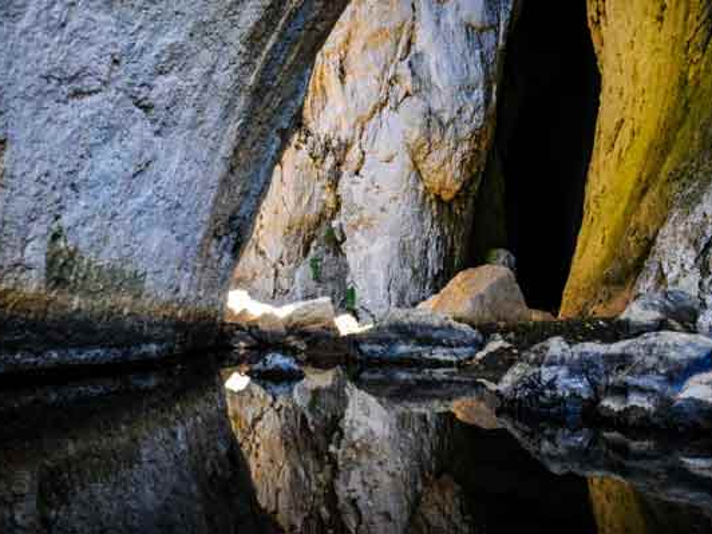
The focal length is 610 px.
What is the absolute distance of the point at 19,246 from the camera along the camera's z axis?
120 inches

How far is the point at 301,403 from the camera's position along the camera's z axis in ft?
10.6

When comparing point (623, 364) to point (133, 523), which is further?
point (623, 364)

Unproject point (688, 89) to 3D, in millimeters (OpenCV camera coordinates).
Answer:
(3078, -1649, 5760)

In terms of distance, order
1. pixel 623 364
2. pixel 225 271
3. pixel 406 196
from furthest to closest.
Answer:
pixel 406 196 → pixel 225 271 → pixel 623 364

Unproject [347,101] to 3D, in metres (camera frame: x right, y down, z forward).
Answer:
(-0.14, -2.63, 9.73)

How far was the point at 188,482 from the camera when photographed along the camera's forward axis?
1.70m

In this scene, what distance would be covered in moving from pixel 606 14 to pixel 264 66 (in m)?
5.63

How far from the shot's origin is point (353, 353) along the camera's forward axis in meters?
5.50

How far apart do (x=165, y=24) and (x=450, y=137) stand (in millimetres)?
6521

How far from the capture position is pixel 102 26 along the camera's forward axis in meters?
3.09

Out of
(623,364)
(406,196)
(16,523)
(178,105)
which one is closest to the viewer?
(16,523)

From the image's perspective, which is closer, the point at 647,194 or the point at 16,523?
the point at 16,523

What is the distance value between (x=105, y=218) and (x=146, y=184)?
0.37 m

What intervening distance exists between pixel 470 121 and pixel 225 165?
19.5 feet

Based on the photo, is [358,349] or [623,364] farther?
[358,349]

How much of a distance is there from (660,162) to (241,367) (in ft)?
14.5

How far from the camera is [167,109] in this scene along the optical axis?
3.70m

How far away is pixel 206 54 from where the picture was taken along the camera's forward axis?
3725mm

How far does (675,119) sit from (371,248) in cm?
483

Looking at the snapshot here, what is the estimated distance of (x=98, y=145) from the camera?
3326 millimetres

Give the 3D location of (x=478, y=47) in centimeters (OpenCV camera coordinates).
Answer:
(189, -339, 954)

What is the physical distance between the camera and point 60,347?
135 inches
